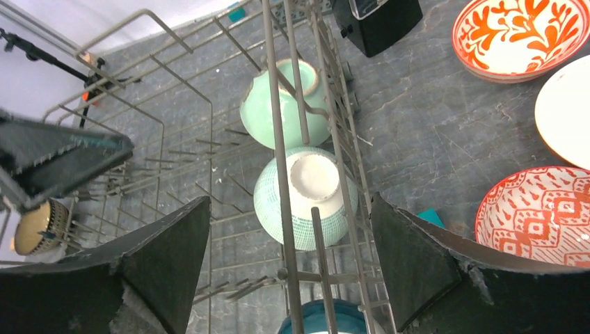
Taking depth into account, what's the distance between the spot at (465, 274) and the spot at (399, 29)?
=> About 16.2 in, straight-line.
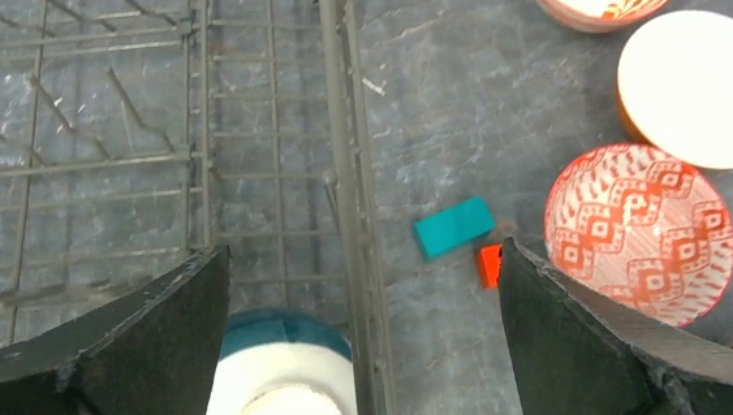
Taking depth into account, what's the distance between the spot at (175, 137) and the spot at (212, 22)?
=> About 3.8 in, straight-line.
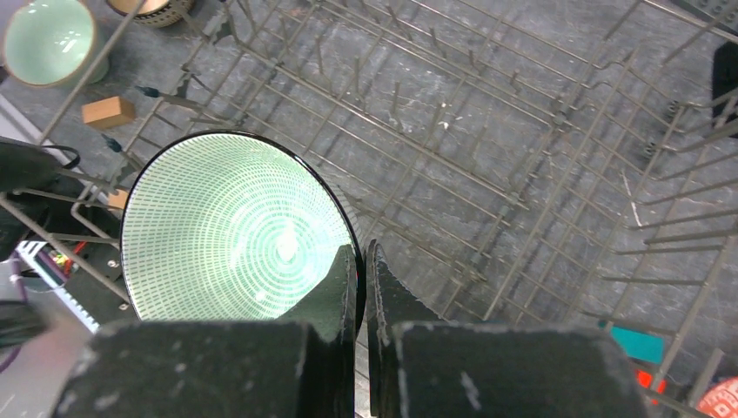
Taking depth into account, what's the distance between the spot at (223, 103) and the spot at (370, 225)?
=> About 9.7 in, straight-line.
